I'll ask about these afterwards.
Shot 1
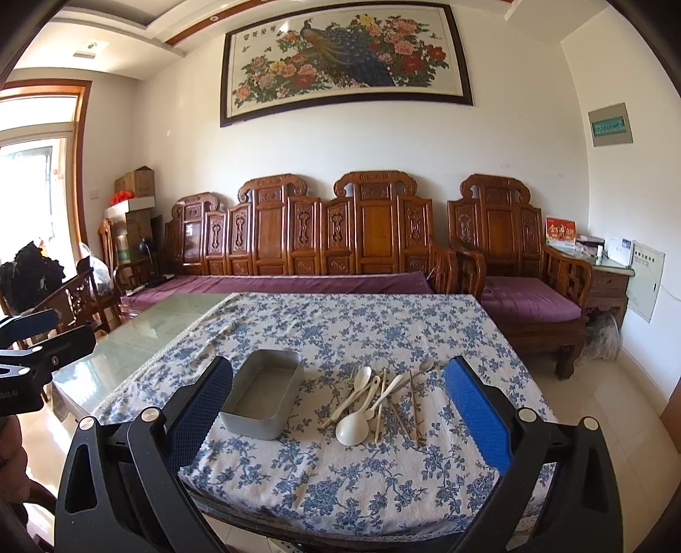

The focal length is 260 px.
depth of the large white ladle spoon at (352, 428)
38.3 centimetres
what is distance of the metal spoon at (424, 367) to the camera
54.7 centimetres
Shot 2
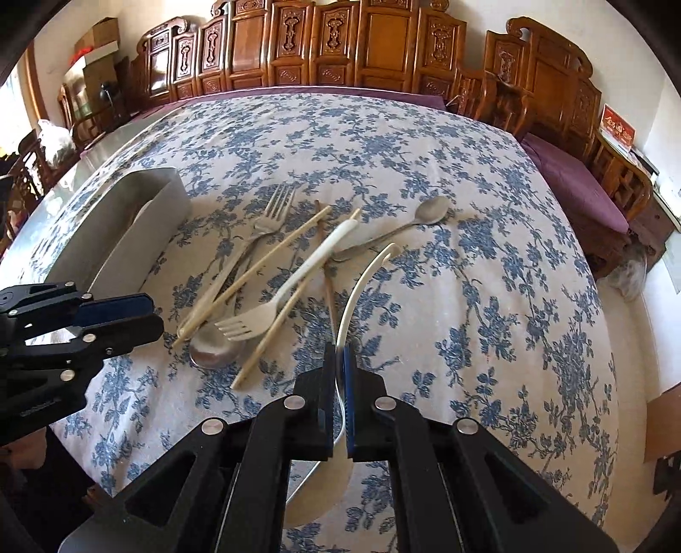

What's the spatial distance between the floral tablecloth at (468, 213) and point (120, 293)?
37.6 centimetres
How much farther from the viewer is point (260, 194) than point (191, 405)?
12.6 centimetres
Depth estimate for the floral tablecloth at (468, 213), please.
27.2 centimetres
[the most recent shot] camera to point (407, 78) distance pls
87.6 centimetres
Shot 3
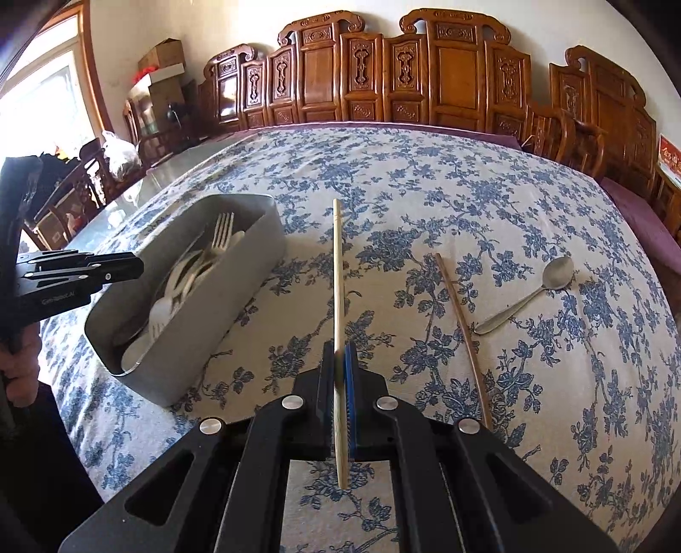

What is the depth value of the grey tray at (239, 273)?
19.8 centimetres
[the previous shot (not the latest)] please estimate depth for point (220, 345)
15.8 centimetres
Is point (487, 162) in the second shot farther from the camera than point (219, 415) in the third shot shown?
Yes
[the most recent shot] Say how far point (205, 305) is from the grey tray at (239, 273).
4.0 centimetres
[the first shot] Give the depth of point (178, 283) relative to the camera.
166.3 centimetres
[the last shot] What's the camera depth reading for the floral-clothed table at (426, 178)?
34.3 centimetres
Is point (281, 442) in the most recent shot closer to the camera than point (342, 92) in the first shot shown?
Yes
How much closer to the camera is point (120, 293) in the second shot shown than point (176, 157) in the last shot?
60.6 centimetres
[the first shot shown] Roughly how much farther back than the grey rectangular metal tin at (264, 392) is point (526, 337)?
44.5 centimetres
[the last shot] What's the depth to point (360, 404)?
8.0 centimetres
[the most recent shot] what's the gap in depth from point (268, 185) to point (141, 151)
82.0 centimetres
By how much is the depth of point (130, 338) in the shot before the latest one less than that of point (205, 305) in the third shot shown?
6.4 centimetres
